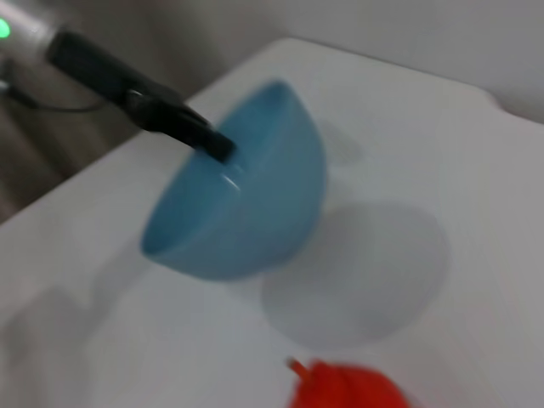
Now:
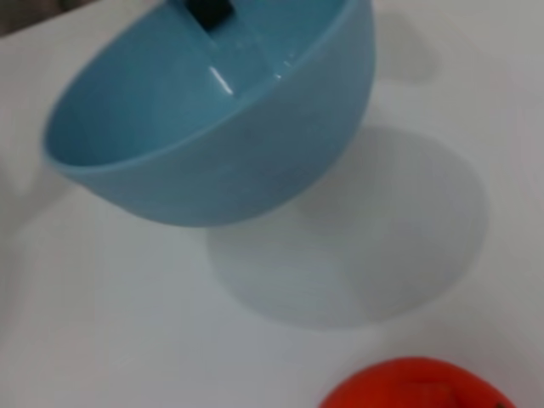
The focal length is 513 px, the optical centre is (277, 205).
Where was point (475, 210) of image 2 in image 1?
[373, 260]
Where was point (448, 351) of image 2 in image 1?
[364, 349]
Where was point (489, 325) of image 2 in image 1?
[386, 328]
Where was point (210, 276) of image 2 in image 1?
[216, 342]
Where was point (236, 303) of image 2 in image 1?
[236, 354]
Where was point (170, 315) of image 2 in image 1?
[195, 372]
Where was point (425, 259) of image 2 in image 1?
[347, 298]
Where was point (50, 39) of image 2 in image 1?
[72, 204]
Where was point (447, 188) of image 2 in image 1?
[356, 250]
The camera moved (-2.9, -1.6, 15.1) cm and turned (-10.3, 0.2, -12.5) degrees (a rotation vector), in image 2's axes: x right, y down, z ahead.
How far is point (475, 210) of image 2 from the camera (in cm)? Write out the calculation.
Same point in image 1: (373, 260)
Lens distortion: small
Without the rotation = (373, 260) rotated by (10.3, -0.2, 12.5) degrees = (366, 187)
Shift in x = 366 - 475 = -109 px
Pixels from centre = 366 - 277 = 89 px
Depth = (focal length * move right - pixels from centre * move ahead) / shift = (513 * (-2.9) - 89 * 15.1) / (-109) = (-1487.7 - 1343.9) / (-109) = -2831.6 / (-109) = 26.0 cm
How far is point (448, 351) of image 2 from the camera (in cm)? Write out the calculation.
Same point in image 1: (364, 349)
Lens distortion: small
Without the rotation = (364, 349) rotated by (10.3, -0.2, 12.5) degrees = (337, 268)
Shift in x = 337 - 448 = -111 px
Pixels from centre = 337 - 277 = 60 px
Depth = (focal length * move right - pixels from centre * move ahead) / shift = (513 * (-2.9) - 60 * 15.1) / (-111) = (-1487.7 - 906) / (-111) = -2393.7 / (-111) = 21.6 cm
